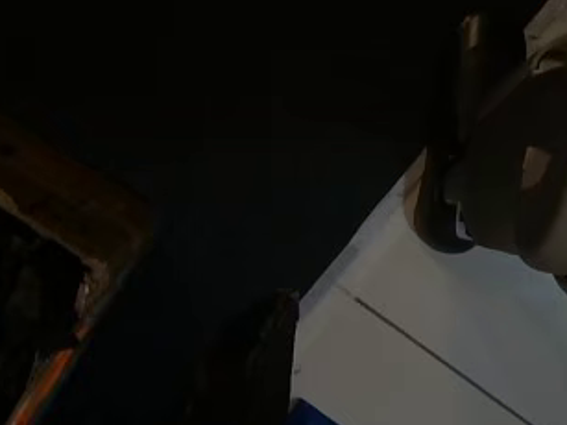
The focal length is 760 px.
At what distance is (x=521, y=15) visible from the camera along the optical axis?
1.893 feet

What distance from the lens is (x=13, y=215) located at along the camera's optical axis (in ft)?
1.713

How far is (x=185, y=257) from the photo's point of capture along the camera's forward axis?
671mm

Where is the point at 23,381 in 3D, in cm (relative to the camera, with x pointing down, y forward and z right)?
(12.7, 59.2, -19.2)

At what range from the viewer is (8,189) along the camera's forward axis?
538 mm

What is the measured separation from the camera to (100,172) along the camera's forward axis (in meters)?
0.652

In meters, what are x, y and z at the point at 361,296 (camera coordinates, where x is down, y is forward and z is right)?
(0.076, 0.676, 0.070)

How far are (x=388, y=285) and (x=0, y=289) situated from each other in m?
0.310

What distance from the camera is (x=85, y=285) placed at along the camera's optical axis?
0.522m

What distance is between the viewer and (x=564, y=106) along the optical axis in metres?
0.246

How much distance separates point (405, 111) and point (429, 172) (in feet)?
0.179

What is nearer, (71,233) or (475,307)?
(71,233)

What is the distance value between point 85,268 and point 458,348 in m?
0.337

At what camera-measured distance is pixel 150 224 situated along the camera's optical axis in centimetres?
65.1

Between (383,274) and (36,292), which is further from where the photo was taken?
(383,274)

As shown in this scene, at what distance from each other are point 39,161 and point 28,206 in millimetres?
105

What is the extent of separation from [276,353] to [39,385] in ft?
1.570

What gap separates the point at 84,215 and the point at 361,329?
10.27 inches

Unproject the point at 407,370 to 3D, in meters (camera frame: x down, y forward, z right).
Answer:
(0.147, 0.688, 0.114)

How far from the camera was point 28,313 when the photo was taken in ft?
1.863

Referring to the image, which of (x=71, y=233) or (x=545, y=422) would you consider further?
(x=545, y=422)
